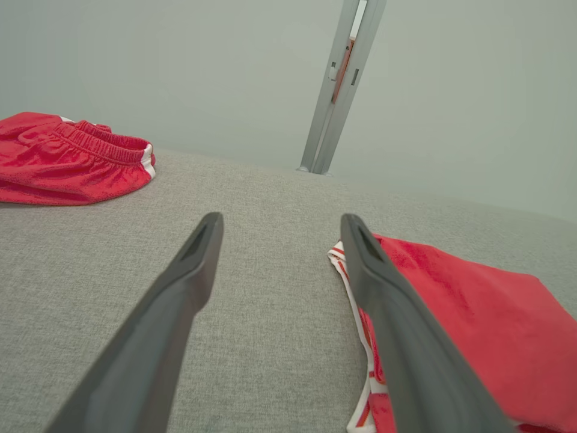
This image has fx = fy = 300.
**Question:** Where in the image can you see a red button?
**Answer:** not in this picture

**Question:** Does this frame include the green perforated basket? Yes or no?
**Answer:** no

**Question:** In this image, which is closer: the garment near (488, 325) or the spot at pixel (522, 117)?
**Answer:** the garment near (488, 325)

